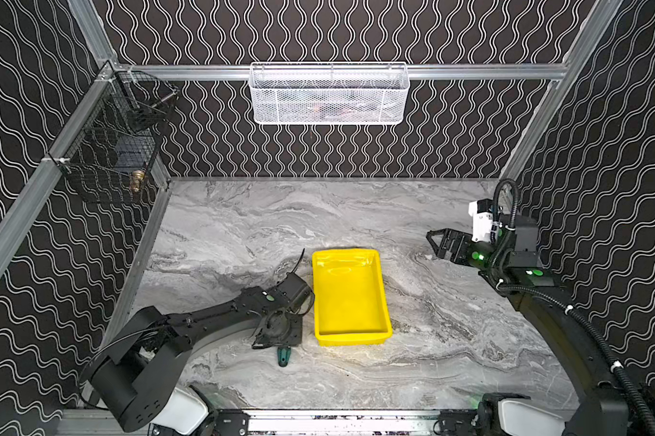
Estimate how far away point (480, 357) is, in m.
0.860
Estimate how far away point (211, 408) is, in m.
0.656
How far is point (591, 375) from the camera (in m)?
0.444
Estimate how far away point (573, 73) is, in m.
0.939
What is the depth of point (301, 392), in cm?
81.4
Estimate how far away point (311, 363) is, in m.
0.855
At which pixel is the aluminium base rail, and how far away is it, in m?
(269, 433), 0.767 m
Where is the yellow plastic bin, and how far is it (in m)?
(350, 299), 0.935 m
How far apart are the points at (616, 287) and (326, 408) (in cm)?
69.3
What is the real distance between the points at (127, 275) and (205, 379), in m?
0.421
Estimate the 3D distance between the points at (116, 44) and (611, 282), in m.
1.317
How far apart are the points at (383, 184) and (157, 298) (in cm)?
78.3
